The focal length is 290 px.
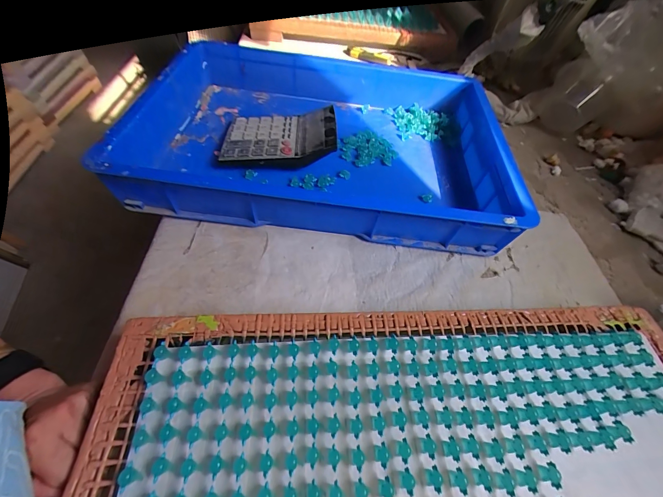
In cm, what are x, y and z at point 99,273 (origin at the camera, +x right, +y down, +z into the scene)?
(-93.8, 10.1, 117.0)

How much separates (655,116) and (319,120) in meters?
0.73

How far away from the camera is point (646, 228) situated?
0.50 m

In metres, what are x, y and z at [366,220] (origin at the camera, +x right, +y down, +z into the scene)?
(0.050, -0.040, 0.416)

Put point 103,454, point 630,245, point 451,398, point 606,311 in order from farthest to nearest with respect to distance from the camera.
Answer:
point 630,245 → point 606,311 → point 451,398 → point 103,454

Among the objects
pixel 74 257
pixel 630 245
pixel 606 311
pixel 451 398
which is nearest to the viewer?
pixel 451 398

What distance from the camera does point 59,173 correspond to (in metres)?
1.35

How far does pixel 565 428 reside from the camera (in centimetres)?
28.4

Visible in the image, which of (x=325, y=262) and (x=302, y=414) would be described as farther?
(x=325, y=262)

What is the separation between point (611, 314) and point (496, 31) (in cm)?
66.2

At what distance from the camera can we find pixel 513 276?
44.5 cm

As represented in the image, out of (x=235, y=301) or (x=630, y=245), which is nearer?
(x=235, y=301)

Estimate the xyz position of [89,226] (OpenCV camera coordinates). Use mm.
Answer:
(-1061, -95, 1265)

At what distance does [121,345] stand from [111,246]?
1.20 meters

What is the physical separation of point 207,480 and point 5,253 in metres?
1.34

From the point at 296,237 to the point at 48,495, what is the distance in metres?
0.35

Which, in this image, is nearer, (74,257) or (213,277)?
(213,277)

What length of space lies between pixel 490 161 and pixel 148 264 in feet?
1.80

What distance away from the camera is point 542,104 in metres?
0.69

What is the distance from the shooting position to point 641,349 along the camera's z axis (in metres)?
0.32

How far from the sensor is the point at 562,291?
1.435 ft

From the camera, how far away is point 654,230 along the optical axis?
1.633ft

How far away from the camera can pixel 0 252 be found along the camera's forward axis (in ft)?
3.39
